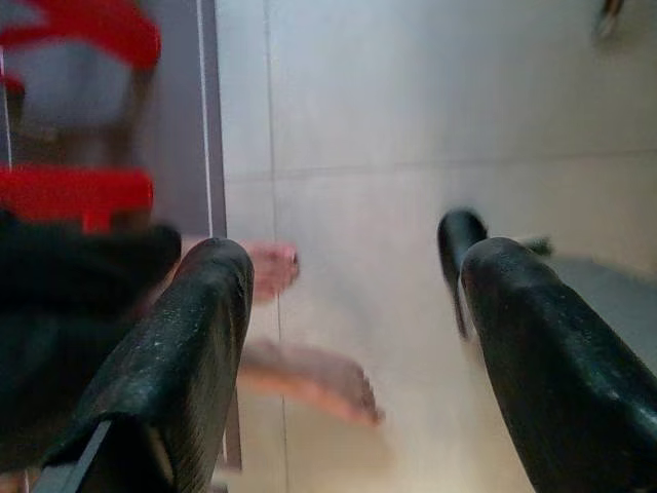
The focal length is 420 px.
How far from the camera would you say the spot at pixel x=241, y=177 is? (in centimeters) 69.0 centimeters, roughly.
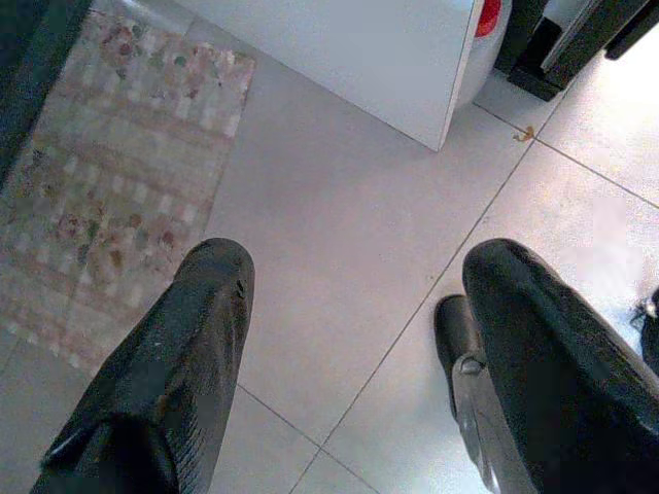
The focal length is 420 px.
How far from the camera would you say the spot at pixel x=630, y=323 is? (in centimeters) 55.8 centimeters, roughly.
